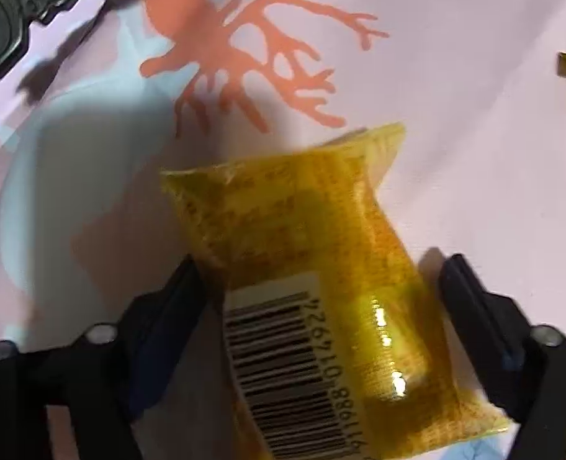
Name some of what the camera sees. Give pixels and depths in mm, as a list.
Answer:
- cloth (508, 167): 126 mm
- orange pack (323, 292): 88 mm

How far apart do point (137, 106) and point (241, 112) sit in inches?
1.94

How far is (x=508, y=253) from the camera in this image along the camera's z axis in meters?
0.118

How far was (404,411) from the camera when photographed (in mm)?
84

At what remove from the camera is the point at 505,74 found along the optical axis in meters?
0.137

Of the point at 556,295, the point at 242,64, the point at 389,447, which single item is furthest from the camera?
the point at 242,64

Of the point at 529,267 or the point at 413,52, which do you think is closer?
the point at 529,267

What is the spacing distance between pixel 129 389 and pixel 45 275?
0.294ft

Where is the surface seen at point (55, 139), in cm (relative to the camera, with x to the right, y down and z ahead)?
(-10.3, -3.5, 14.5)

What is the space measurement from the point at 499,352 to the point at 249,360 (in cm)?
5.7

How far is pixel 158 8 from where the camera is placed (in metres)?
0.160

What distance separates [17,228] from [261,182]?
0.390 feet

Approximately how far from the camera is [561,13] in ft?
0.463

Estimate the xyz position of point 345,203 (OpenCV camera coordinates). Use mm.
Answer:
(15, -6, 92)

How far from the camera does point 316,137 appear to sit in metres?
0.138

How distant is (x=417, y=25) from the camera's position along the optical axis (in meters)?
0.148

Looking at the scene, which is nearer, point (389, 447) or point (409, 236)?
point (389, 447)

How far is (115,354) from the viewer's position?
0.247 ft
